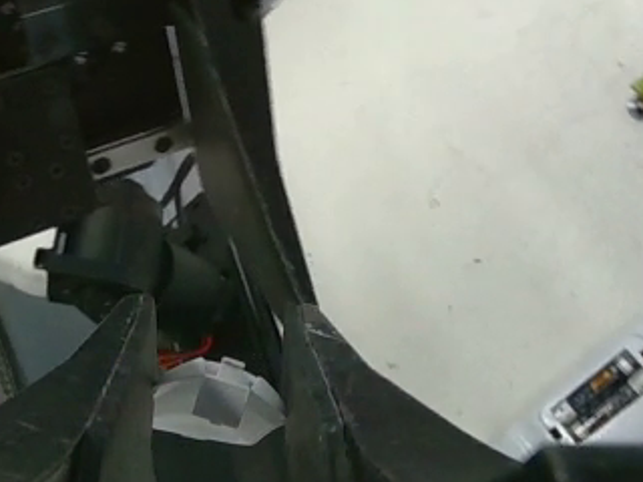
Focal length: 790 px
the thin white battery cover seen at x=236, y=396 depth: 13.4 cm.
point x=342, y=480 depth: 7.4 cm.
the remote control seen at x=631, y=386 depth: 36.9 cm.
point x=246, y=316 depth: 56.5 cm.
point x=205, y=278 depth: 56.0 cm.
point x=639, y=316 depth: 39.5 cm.
